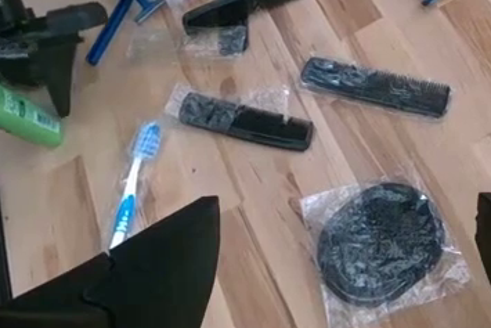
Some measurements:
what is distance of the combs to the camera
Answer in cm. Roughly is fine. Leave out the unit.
37

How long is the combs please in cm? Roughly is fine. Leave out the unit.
13

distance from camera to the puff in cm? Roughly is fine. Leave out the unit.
33

